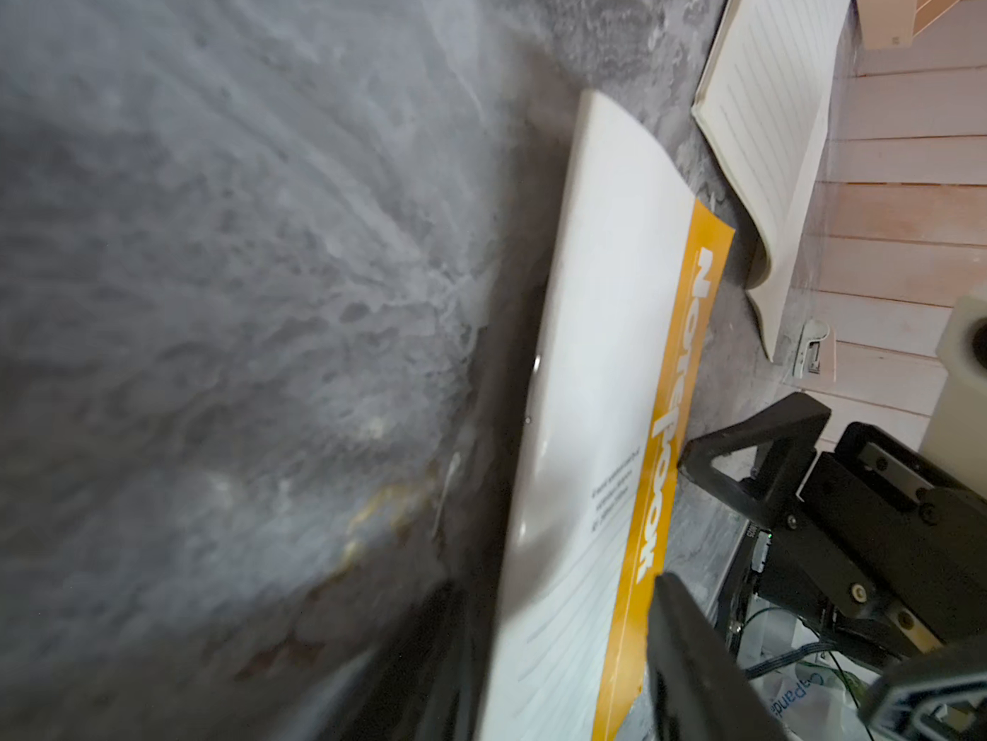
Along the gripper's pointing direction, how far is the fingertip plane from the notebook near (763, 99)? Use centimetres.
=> around 14.6 cm
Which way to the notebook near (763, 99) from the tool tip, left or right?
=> right
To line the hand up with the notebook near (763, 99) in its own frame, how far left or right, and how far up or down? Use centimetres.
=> 8.2 cm right / 7.8 cm up
